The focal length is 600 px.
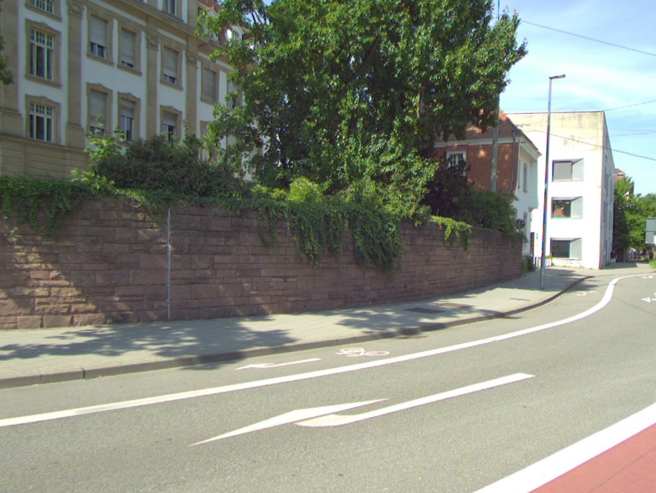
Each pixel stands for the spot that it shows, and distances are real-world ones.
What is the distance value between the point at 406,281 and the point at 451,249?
141 inches

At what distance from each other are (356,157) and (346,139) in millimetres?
1224

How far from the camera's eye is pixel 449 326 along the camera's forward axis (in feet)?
43.6

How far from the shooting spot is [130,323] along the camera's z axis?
1130 cm

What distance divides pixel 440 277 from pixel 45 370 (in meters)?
14.1

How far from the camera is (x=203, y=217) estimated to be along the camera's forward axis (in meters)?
12.2

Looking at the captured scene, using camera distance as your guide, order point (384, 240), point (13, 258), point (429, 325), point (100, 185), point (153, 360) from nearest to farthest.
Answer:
point (153, 360), point (13, 258), point (100, 185), point (429, 325), point (384, 240)

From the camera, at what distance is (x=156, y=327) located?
10996 mm

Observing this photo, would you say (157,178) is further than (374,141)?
No

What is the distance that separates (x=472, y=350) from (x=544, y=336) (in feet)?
8.58

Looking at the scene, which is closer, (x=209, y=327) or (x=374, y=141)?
(x=209, y=327)

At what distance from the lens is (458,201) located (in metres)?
25.8

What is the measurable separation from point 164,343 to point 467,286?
15.0 metres

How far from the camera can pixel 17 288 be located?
10258 mm

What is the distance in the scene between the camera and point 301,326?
1180cm

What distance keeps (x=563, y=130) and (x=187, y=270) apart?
5015 centimetres

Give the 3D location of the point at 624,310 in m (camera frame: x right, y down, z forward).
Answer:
(8.41, 1.75, 16.94)

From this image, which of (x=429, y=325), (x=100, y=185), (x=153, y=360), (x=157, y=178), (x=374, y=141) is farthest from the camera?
(x=374, y=141)

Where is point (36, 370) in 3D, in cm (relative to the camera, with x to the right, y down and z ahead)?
(-363, 149, 736)

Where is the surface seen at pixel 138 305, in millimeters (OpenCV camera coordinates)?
(-3652, 1090, 11428)

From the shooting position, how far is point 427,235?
18484 mm

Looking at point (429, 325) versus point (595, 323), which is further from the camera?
point (595, 323)

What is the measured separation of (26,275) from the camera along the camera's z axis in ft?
33.9
